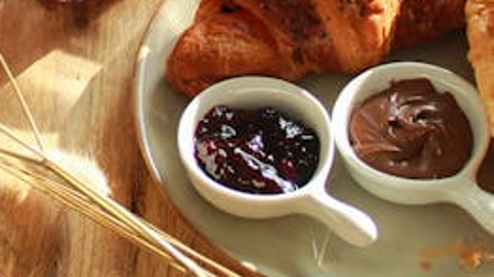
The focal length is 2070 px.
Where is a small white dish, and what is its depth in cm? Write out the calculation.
Location: (274, 200)
Edges: (198, 95), (372, 242)
Apparent size = sqrt((372 - 198)**2 + (242 - 95)**2) = 228 px
Real size ~ 8.7 cm
Distance from the camera = focal length * real size / apparent size = 2070 * 8.7 / 228 = 79.0 cm
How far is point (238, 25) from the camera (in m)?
0.84
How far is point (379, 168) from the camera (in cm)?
80.0
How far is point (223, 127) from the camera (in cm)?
81.4
